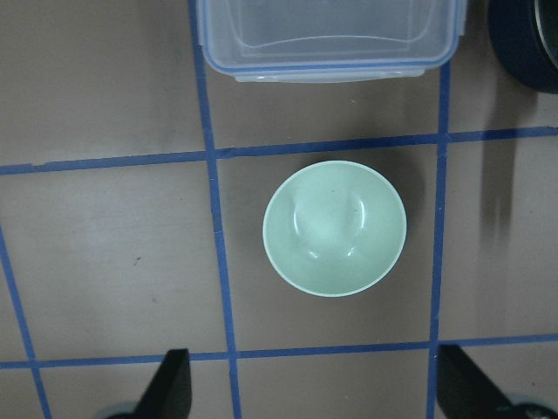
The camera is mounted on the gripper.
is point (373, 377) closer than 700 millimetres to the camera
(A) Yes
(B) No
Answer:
A
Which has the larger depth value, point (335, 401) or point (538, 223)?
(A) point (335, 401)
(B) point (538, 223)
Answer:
A
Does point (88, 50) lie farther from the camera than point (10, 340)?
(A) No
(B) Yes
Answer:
A
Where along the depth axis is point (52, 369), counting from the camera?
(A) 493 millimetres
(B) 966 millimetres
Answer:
A
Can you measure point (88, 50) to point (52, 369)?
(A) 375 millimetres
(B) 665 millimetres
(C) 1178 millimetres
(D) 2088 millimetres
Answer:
A
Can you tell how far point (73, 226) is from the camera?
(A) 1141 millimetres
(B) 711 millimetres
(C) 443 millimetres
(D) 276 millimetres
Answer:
C
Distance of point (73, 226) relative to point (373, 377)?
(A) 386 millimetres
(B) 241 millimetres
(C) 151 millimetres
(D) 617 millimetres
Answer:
A
